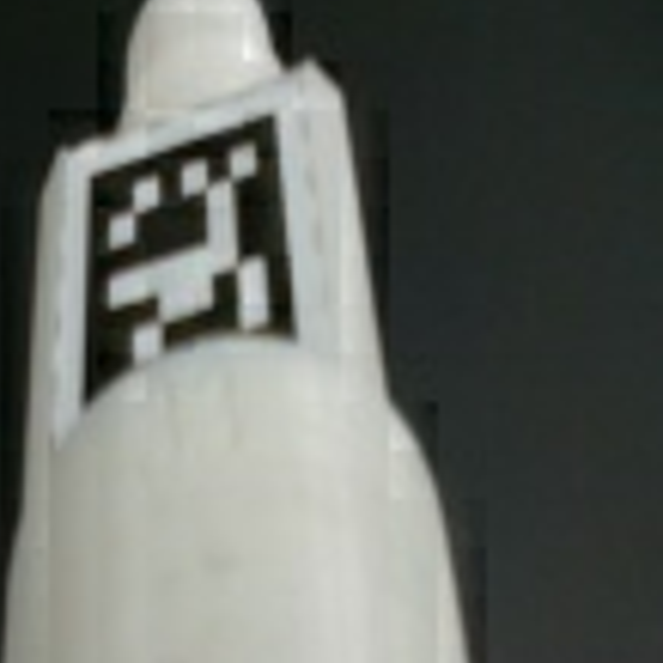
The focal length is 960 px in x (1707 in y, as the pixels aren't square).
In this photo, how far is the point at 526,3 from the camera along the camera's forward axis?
11.57 inches

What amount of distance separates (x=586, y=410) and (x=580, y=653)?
0.131 feet

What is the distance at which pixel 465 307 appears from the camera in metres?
0.238

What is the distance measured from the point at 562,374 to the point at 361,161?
57 mm

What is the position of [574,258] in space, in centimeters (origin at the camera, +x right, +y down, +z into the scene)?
(6.0, -1.0, 25.4)

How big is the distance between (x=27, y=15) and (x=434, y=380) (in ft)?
0.380

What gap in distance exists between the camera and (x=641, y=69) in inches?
11.53

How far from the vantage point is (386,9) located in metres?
0.279

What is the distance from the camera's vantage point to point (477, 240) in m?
0.248

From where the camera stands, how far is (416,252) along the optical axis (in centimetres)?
24.1

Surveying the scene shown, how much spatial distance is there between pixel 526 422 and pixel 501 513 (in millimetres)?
18

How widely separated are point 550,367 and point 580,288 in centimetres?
2.0

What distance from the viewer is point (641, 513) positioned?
224 millimetres

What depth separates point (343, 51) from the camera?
0.267 meters

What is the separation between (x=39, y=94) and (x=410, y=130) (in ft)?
0.315

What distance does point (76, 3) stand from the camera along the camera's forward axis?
0.818ft

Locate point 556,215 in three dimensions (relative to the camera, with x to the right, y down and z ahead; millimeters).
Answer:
(57, -16, 259)

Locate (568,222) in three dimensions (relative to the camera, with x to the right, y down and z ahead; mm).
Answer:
(60, -15, 259)
